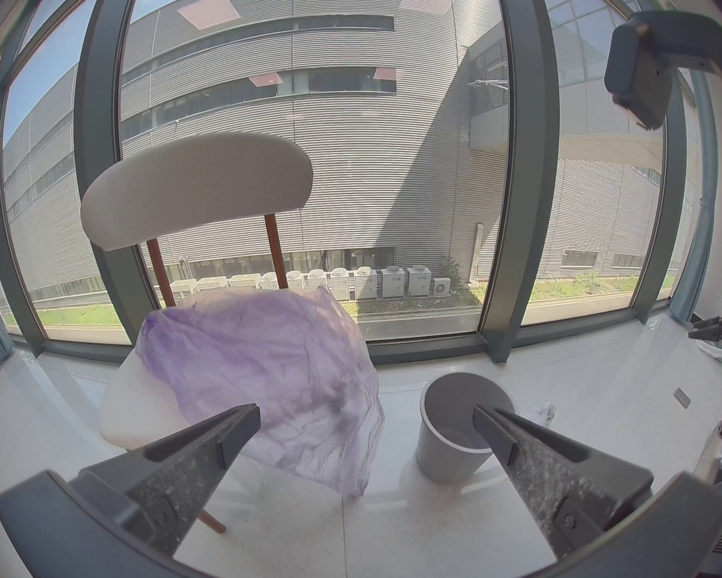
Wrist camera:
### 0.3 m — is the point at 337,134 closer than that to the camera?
nope

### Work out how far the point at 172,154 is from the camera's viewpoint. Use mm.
342 mm

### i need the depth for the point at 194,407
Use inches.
8.0 in

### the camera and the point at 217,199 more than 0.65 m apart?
nope

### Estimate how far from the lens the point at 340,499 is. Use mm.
447 mm

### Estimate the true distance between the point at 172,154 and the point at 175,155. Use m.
0.007 m

